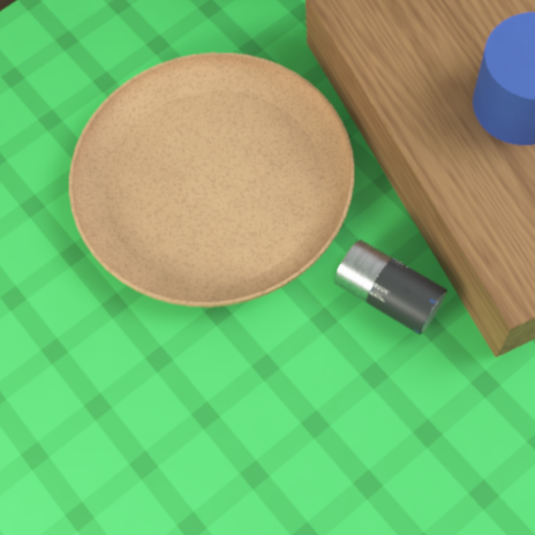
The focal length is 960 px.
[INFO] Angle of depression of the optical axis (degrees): 66
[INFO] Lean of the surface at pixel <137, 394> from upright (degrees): 90
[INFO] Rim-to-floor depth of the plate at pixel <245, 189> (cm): 1.3
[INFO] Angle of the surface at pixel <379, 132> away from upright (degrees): 0
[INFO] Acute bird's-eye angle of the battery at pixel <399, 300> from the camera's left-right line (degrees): 35
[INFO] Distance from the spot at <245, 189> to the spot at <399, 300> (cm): 10.9
